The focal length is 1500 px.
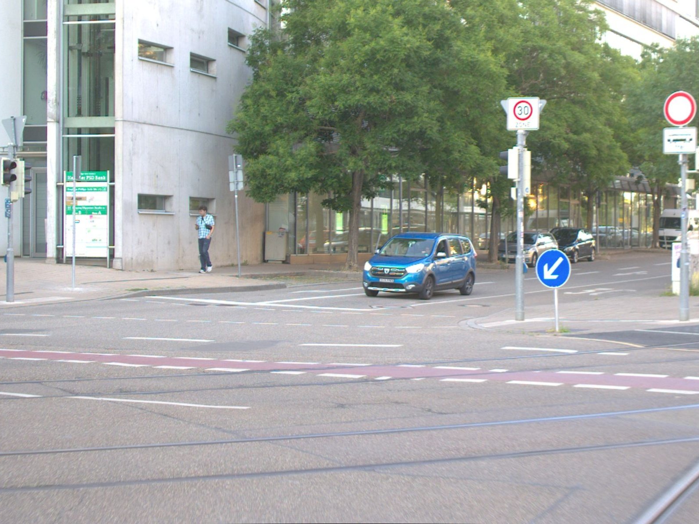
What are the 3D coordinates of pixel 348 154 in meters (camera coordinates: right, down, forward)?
(-0.04, -3.80, 53.36)

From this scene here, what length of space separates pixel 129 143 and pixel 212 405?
28.3 meters

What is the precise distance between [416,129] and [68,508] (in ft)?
116

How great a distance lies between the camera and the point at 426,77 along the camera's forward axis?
4334cm

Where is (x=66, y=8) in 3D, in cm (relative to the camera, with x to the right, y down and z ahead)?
(-792, -706, 4187)

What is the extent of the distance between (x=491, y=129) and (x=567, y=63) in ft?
29.1

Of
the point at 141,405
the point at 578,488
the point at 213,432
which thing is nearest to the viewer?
the point at 578,488

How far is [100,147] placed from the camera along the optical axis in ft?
147

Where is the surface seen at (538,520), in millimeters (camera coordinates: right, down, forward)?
(1068, 1449, 8456)

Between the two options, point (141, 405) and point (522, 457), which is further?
point (141, 405)

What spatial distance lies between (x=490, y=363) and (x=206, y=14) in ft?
91.5

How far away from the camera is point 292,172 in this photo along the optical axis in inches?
1738

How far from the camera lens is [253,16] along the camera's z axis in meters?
49.2

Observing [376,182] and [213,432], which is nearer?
[213,432]

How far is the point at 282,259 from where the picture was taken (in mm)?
52965

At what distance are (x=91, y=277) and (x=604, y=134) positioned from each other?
26.8 meters

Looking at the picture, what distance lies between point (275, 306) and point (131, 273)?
7.01 m

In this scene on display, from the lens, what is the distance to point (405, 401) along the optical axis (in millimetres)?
14491

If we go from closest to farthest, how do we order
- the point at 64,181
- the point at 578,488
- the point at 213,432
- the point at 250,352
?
the point at 578,488 < the point at 213,432 < the point at 250,352 < the point at 64,181

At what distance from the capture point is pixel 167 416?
43.5 ft

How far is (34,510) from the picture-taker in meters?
8.68

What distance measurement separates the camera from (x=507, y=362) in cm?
1945

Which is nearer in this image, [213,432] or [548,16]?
[213,432]
